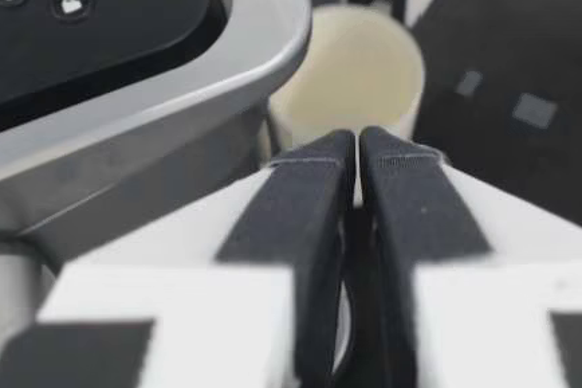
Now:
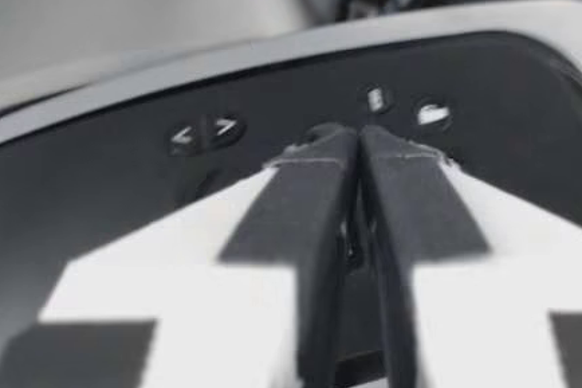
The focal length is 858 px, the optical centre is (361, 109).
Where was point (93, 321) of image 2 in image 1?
on the gripper
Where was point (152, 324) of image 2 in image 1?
on the gripper
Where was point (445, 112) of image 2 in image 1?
out of view
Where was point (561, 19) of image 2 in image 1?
out of view
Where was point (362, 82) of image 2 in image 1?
out of view
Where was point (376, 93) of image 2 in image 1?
out of view
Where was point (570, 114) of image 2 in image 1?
out of view
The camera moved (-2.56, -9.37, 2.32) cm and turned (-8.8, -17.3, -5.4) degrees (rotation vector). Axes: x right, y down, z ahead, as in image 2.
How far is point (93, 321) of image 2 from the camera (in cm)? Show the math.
Match in image 1: it moves with the camera, so can't triangulate
Depth by eye ≈ 6.1 cm
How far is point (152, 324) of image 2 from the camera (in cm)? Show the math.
Match in image 1: it moves with the camera, so can't triangulate
Depth by eye ≈ 6.0 cm
